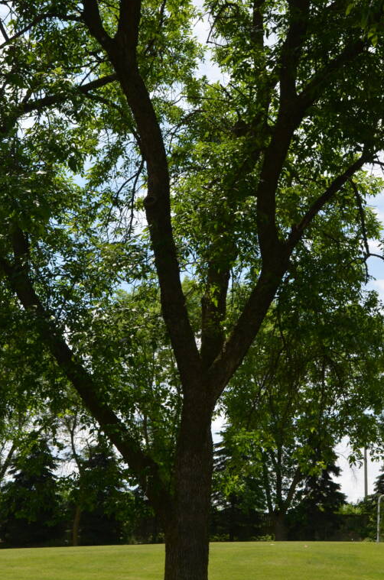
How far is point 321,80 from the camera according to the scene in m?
11.0

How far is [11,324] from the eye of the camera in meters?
11.1

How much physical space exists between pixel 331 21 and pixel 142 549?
27028 mm

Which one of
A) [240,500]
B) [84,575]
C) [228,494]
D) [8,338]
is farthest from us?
[240,500]

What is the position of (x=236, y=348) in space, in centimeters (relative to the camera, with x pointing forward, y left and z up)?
(1239, -73, -95)

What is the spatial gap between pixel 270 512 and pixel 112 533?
34.8 feet

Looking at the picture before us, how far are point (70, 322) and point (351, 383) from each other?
643cm

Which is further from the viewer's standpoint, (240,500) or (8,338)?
(240,500)

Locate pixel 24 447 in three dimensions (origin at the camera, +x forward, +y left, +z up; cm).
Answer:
(1247, 277, -260)

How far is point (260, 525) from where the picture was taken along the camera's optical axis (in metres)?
53.2

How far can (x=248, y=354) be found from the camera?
15.7m

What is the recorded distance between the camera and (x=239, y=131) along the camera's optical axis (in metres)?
14.3

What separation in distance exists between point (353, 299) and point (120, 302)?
4.54 meters

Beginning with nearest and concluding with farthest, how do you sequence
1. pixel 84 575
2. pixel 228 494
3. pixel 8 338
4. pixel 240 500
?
pixel 8 338 → pixel 228 494 → pixel 84 575 → pixel 240 500

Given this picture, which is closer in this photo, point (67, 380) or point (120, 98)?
point (67, 380)

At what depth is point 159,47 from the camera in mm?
15106

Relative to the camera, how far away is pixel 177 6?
14851mm

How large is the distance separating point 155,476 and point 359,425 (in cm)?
498

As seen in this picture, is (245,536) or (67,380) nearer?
(67,380)

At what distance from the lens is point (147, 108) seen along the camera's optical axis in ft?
40.5

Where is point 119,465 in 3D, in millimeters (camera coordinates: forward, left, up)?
(12602, 1206, -2936)

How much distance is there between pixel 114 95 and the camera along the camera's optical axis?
15.3 metres

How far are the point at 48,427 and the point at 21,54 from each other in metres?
5.92
